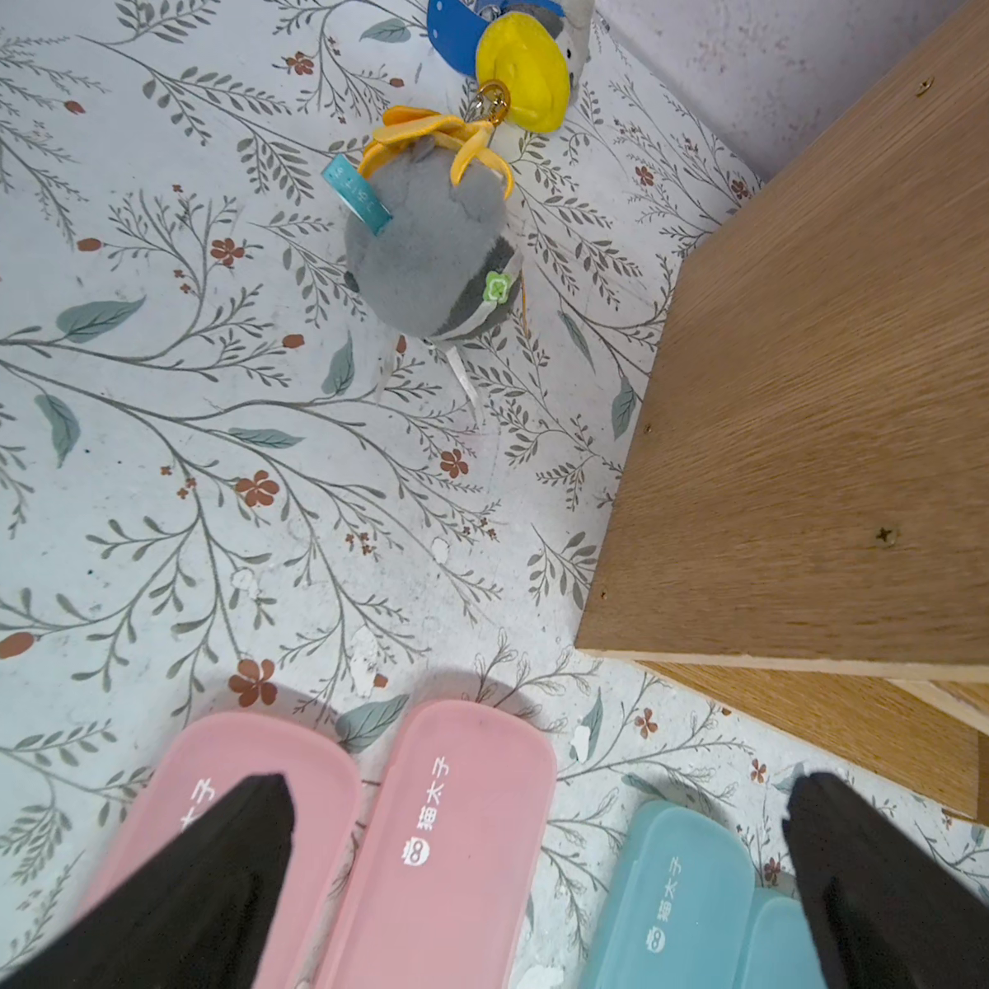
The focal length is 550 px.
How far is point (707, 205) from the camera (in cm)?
39.9
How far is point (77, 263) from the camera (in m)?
0.228
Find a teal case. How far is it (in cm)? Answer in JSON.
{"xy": [672, 945], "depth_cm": 26.2}
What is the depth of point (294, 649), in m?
0.233
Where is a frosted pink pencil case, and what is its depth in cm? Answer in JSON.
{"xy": [447, 860], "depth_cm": 22.3}
